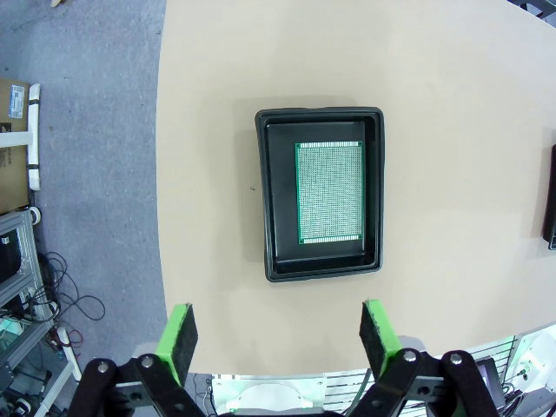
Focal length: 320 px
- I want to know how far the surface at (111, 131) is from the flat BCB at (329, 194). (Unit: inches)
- 43 inches
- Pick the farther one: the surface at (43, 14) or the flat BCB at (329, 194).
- the surface at (43, 14)
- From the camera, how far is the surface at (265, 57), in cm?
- 32 centimeters
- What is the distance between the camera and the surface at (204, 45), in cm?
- 31 centimeters
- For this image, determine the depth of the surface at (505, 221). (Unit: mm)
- 396 millimeters
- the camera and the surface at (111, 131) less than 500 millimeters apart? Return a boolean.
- false
